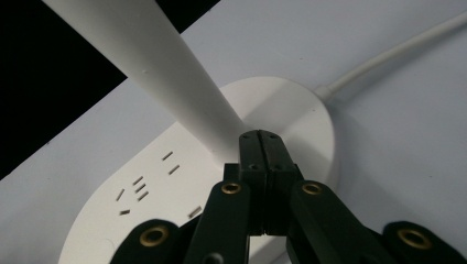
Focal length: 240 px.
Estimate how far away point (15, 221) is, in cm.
23.6
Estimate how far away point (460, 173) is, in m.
0.11
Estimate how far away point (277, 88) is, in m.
0.14
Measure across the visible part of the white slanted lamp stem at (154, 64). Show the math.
Actual size ≈ 2.0 cm
Edge pixels: (137, 83), (180, 37)
Apparent size = √((180 - 137)² + (83 - 37)²) = 63 px
